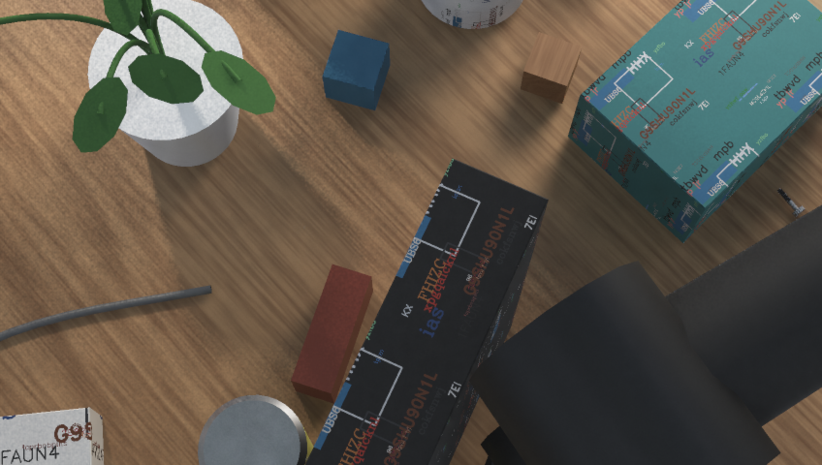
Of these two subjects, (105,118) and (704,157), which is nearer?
(105,118)

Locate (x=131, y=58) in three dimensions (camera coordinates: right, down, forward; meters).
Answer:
(-0.190, -0.118, 0.912)

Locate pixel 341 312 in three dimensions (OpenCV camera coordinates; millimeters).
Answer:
(-47, 54, 916)

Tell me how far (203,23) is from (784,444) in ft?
1.618

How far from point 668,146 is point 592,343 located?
43.3 centimetres

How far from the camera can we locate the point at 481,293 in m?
0.667

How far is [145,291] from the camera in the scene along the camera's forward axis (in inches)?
37.86

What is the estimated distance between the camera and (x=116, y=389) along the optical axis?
941mm

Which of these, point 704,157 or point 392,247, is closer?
point 704,157

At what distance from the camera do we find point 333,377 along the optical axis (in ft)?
2.961

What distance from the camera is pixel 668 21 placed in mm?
936

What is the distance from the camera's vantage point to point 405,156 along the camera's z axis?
3.251 feet

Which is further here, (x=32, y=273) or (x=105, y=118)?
(x=32, y=273)

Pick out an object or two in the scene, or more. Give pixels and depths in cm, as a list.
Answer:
- block [551, 68]: 97.5 cm

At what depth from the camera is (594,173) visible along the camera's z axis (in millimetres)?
986

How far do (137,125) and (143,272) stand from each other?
0.122 meters

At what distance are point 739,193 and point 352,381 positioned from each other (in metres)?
0.435

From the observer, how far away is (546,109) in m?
1.001
